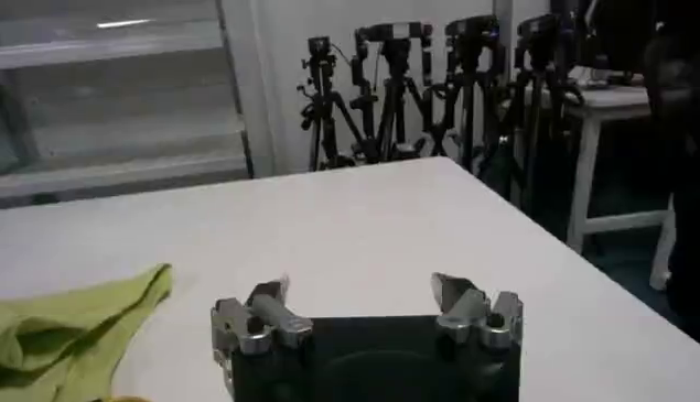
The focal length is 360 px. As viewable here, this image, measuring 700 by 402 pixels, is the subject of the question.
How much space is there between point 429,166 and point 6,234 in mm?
735

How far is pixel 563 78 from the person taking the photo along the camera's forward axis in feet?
4.129

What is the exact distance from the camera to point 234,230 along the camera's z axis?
0.535 m

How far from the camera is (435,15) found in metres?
1.624

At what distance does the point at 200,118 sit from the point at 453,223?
1.245 metres

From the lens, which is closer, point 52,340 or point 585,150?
point 52,340

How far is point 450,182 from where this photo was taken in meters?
0.617

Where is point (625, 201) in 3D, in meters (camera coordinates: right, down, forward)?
(1.229, 0.000, 1.573)

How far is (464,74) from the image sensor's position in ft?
4.349

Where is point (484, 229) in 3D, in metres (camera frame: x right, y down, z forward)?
(0.176, 0.037, 0.467)

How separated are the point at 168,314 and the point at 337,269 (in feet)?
0.616

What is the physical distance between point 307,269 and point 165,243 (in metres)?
0.228

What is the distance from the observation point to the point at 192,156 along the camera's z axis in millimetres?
1204

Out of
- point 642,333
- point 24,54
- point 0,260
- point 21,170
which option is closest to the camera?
point 642,333

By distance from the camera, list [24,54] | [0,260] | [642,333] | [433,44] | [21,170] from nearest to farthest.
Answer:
1. [642,333]
2. [0,260]
3. [24,54]
4. [21,170]
5. [433,44]

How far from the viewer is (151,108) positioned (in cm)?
140.0

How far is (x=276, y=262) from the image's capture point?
449 mm

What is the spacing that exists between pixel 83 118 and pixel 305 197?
4.157 ft

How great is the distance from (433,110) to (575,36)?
1.769 feet

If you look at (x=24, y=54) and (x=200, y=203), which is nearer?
(x=200, y=203)

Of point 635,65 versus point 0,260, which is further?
point 635,65

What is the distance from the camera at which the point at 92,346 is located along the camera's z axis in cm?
33.8

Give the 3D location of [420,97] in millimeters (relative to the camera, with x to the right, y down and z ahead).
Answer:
(275, -403, 1404)
